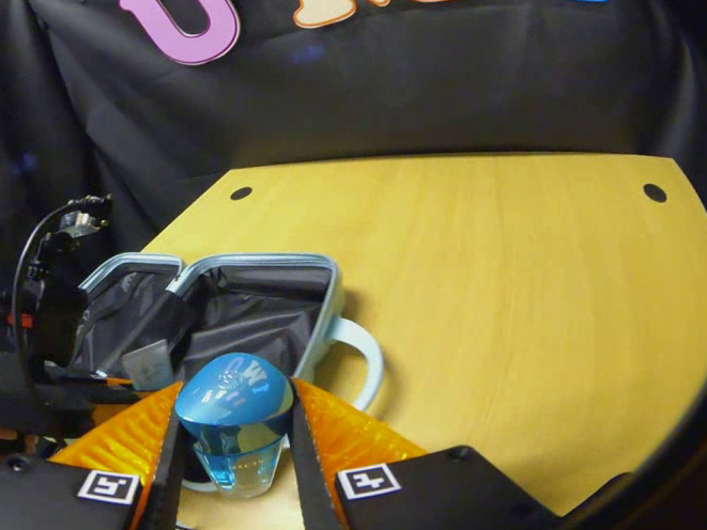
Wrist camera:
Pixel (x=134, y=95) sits 0.684 m from the camera.
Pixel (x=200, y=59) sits 0.598 m from the camera.
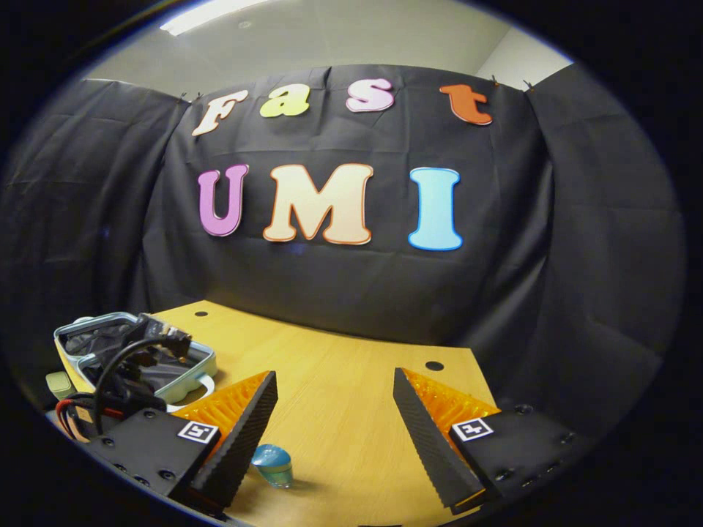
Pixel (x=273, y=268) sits 0.847 m from the camera.
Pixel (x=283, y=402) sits 0.420 m from the camera.
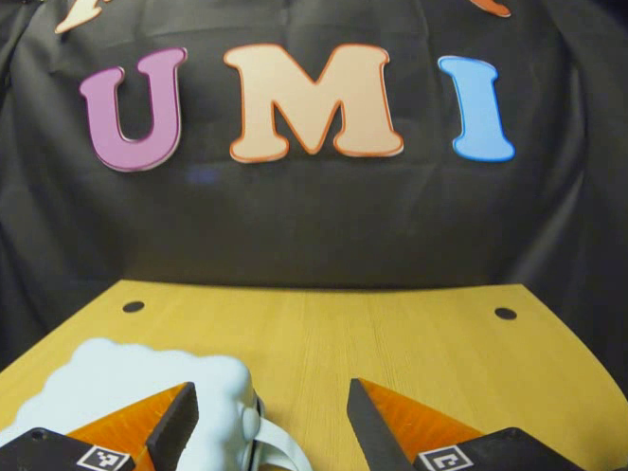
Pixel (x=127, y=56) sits 0.461 m from the camera.
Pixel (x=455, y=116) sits 0.522 m from the camera.
